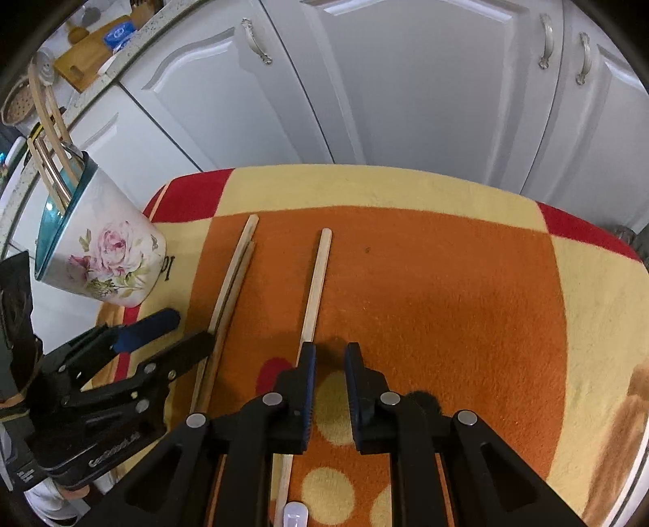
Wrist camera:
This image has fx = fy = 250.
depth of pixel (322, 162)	55.1 cm
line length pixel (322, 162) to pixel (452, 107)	33.5 cm
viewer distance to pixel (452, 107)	30.0 cm
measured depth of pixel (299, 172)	18.8 cm
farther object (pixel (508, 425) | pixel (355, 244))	pixel (355, 244)
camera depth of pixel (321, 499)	10.2 cm
